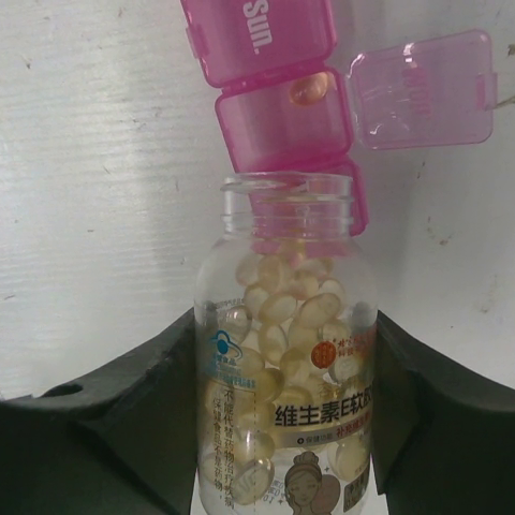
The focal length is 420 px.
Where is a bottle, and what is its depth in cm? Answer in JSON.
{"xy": [287, 297], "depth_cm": 9.6}
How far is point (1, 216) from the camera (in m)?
0.161
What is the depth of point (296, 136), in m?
0.128
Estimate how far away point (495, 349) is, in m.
0.199
